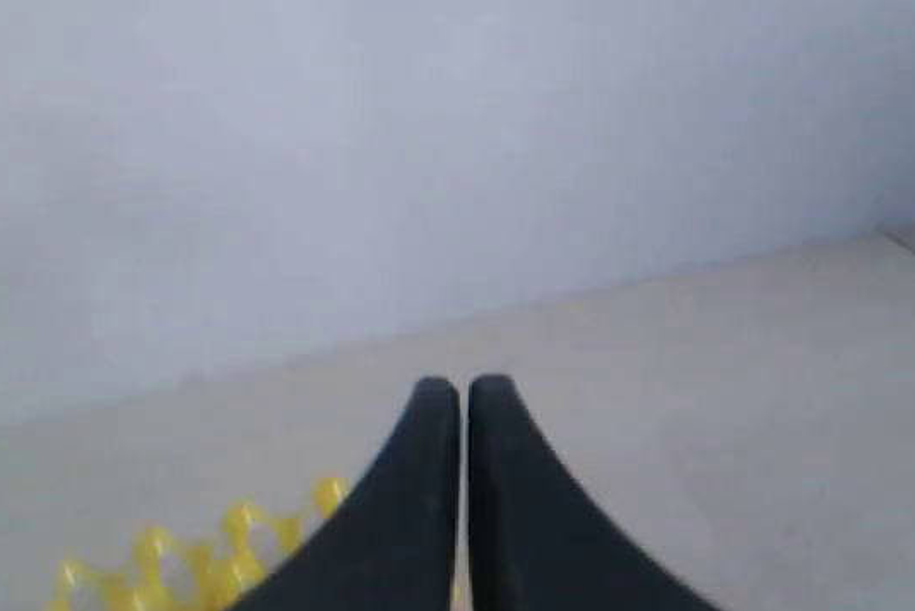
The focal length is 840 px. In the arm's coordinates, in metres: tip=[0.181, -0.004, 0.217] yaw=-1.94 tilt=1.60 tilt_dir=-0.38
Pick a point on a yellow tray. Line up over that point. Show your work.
Yellow tray: pixel (147, 577)
Where the gripper would land: below the image
Gap right in the image: about -0.221 m
Gap up in the image: about 0.263 m
Image right, in the arm's axes = (cos(yaw), sin(yaw)) = (cos(-1.94), sin(-1.94)) = (-0.361, -0.933)
Image up, in the arm's axes = (-sin(yaw), cos(yaw)) = (0.933, -0.361)
Move = gap right * image right + gap up * image up = -0.221 * (-0.361, -0.933) + 0.263 * (0.933, -0.361) = (0.325, 0.111) m
Goal = tip + move = (0.181, -0.004) + (0.325, 0.111) = (0.506, 0.107) m
Distance to move = sqrt(0.325^2 + 0.111^2) = 0.343 m
Lined up to begin with (within 0.02 m)? 0.343 >= 0.02, so no
